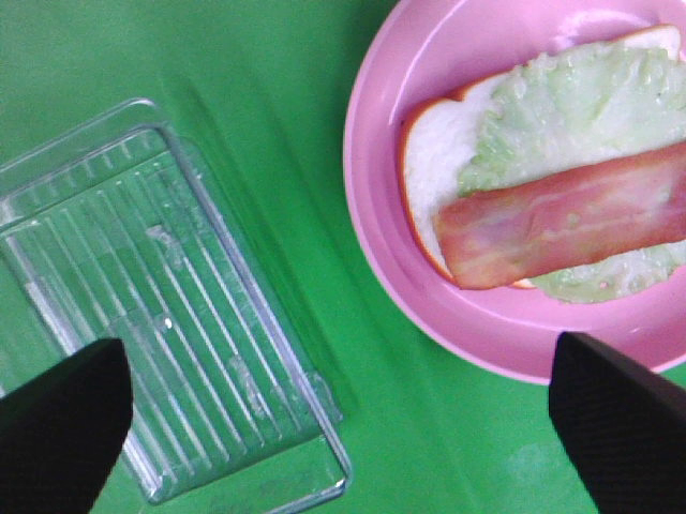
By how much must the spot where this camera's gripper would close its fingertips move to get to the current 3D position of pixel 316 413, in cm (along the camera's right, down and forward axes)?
(-1.3, 6.7, 16.9)

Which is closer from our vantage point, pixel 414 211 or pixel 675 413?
pixel 675 413

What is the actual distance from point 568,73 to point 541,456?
0.201 metres

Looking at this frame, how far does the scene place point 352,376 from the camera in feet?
0.938

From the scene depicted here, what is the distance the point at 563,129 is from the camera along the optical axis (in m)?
0.234

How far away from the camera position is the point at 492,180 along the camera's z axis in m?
0.239

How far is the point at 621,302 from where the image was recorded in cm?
26.4

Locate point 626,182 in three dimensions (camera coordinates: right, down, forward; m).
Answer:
(0.126, -0.023, 0.236)

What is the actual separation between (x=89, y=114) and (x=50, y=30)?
0.042m

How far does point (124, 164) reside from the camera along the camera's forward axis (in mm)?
269

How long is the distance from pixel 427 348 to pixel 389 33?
0.159 metres

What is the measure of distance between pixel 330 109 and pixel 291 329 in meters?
0.116

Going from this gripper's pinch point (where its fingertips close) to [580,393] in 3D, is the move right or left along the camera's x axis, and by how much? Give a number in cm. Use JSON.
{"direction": "right", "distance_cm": 4.9}

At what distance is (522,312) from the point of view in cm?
26.6

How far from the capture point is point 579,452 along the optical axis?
11.0 centimetres

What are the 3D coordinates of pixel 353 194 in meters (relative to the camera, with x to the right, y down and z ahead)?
(0.005, -0.018, 0.238)

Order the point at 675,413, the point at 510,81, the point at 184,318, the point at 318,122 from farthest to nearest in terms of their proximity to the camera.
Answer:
the point at 184,318 → the point at 318,122 → the point at 510,81 → the point at 675,413

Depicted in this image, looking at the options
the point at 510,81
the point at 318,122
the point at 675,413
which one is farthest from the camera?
the point at 318,122

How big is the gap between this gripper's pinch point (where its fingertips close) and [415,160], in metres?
0.143

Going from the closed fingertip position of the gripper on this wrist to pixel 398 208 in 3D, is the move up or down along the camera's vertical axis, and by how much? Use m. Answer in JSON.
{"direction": "up", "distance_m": 0.044}

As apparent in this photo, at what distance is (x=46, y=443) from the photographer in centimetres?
8.8

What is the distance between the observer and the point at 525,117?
235 millimetres

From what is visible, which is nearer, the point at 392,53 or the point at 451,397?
the point at 392,53

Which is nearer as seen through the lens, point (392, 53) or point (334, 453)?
point (392, 53)

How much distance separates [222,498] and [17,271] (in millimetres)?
167

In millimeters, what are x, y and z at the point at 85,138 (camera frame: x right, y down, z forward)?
(-128, -48, 267)

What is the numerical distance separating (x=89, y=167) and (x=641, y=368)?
10.11 inches
